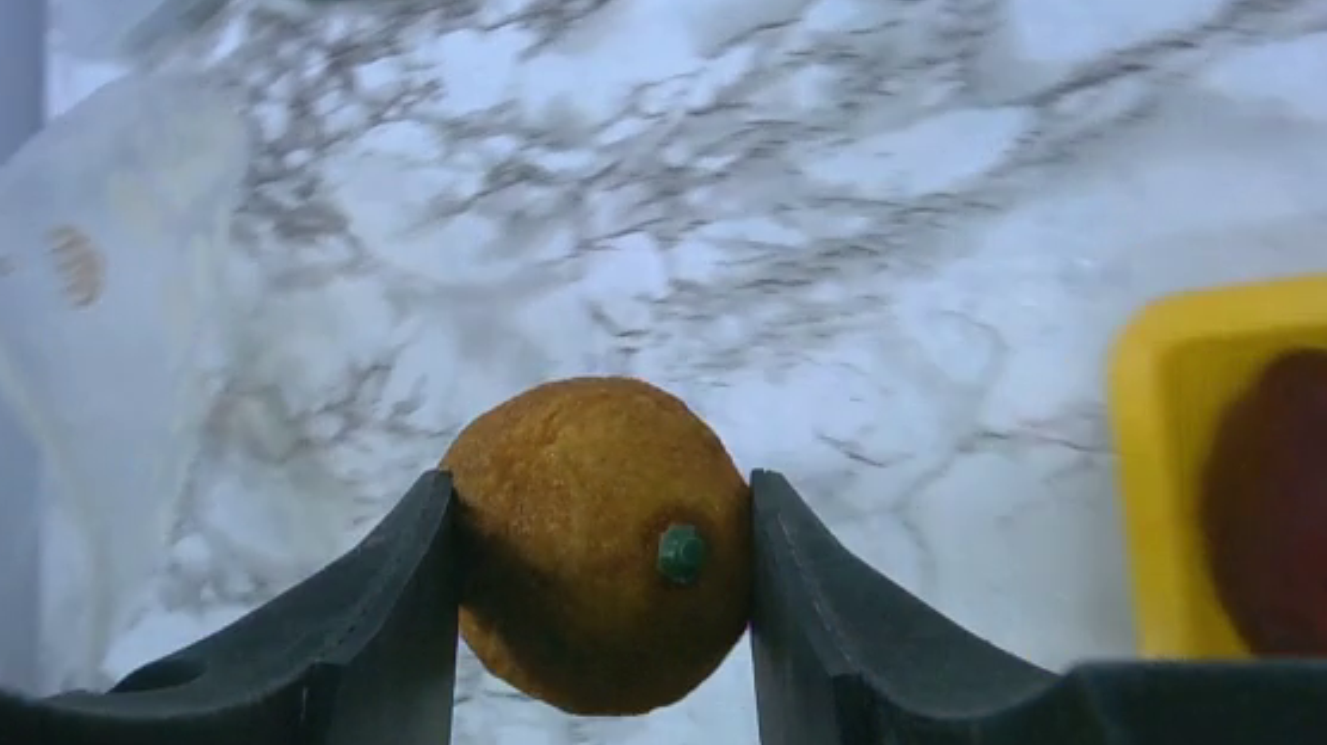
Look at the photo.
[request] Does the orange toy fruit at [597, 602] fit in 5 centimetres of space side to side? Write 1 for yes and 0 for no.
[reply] 1
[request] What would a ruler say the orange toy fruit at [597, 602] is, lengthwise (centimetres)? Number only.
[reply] 4.7
